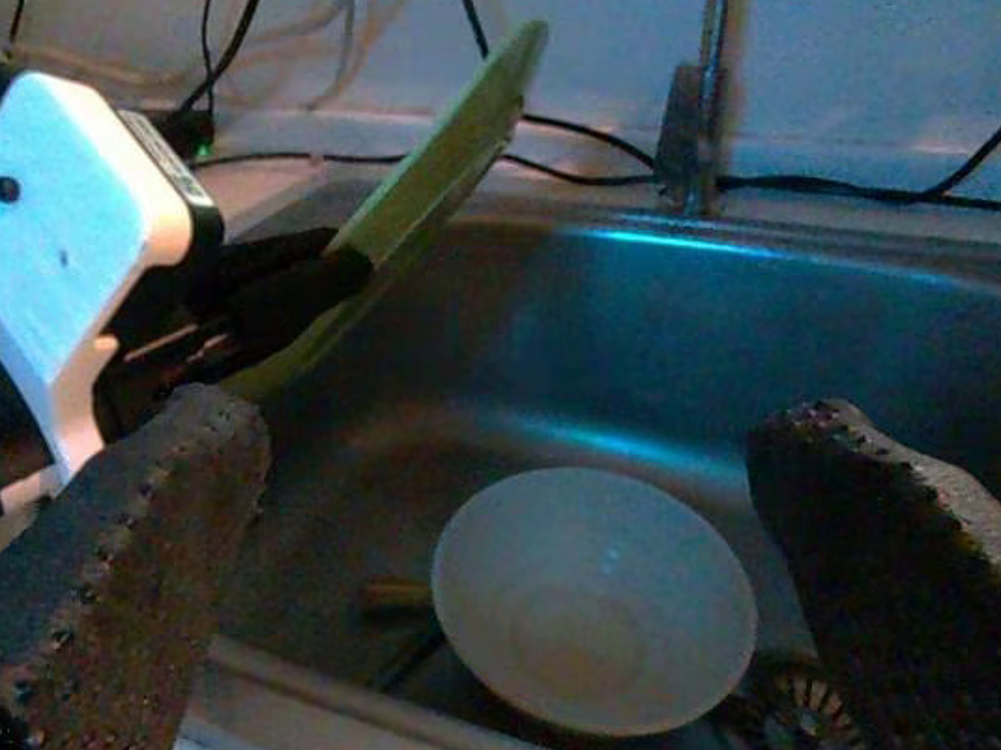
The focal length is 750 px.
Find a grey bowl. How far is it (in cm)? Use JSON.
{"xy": [594, 601], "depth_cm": 41.3}
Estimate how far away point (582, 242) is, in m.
0.49
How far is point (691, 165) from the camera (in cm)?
46.4
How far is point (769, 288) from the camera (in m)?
0.45
